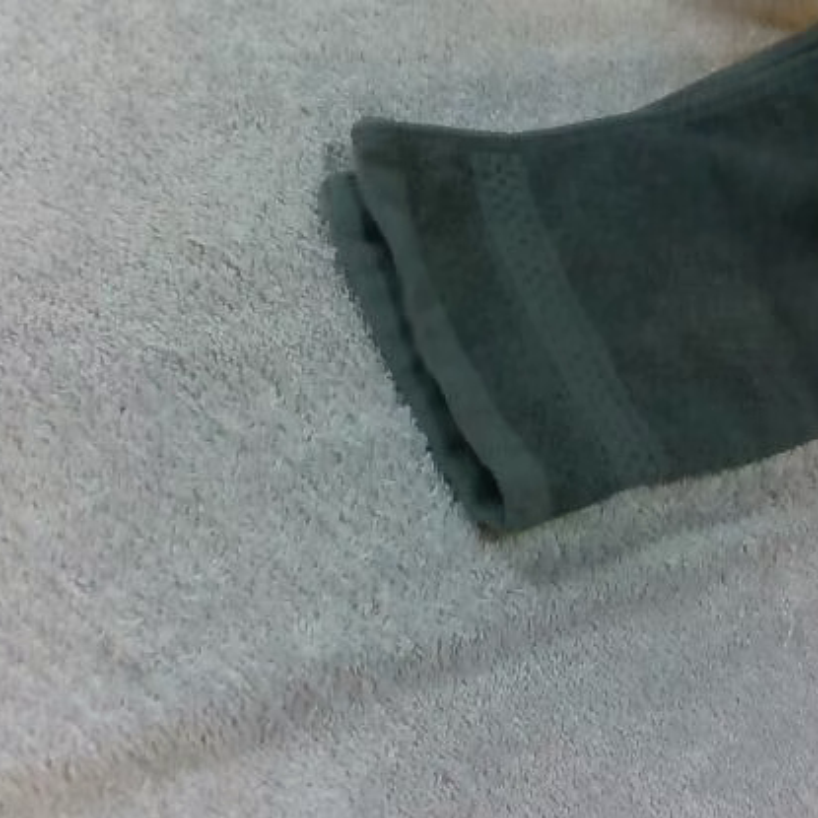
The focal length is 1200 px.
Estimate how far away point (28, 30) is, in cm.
30.2
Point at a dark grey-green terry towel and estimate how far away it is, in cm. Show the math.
Location: (669, 290)
Endpoints: (694, 85), (798, 442)
Span in pixels = √((798 − 694)² + (442 − 85)²) = 372 px
Real span ≈ 13.0 cm
Distance from the camera = focal length × real span / span in pixels = 1200 × 13.0 / 372 = 41.9 cm
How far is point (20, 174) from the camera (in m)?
0.289
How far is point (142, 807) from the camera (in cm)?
26.0
